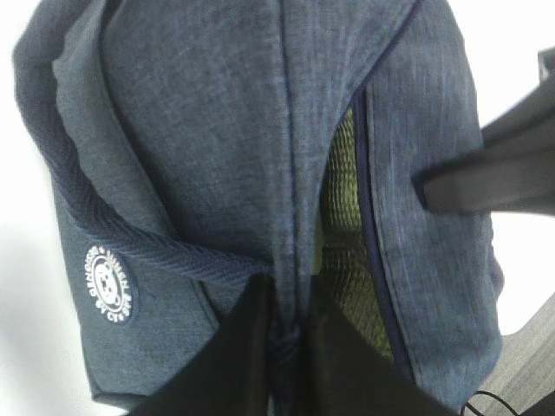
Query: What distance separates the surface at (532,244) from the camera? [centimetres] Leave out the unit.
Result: 47.3
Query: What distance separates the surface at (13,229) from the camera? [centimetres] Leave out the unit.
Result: 24.1
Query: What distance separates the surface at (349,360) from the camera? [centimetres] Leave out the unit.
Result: 7.7
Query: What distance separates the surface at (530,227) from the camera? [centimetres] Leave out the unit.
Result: 47.2
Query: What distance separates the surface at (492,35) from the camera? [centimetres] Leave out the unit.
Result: 44.1
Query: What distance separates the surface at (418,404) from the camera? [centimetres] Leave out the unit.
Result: 6.3
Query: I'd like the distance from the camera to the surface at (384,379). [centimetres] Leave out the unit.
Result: 7.1
